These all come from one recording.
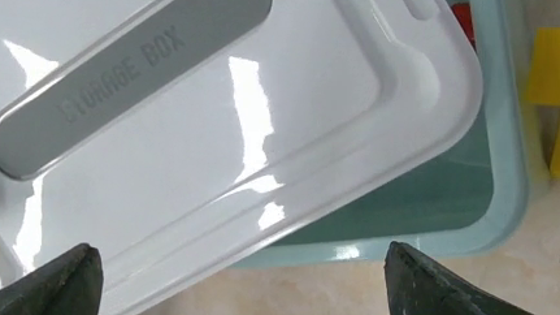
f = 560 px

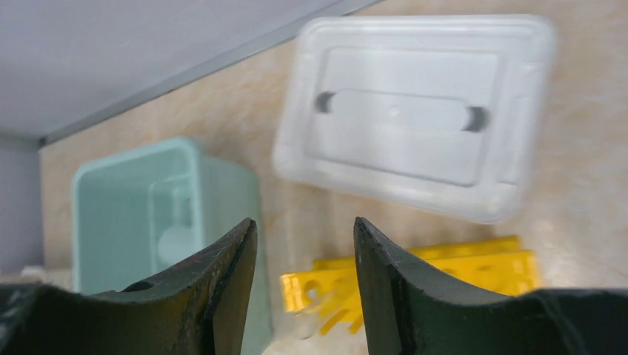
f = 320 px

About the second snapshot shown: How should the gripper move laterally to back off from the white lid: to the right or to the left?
Left
